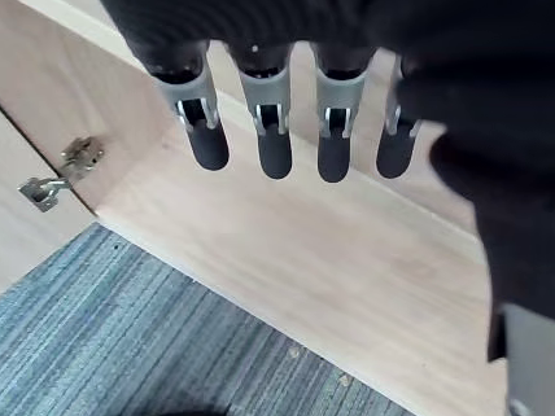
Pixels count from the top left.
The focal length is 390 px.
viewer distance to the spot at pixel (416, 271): 571 mm
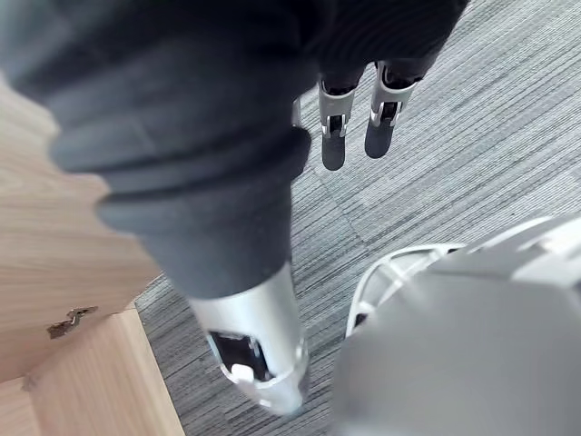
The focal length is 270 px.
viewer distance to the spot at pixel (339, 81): 127 mm
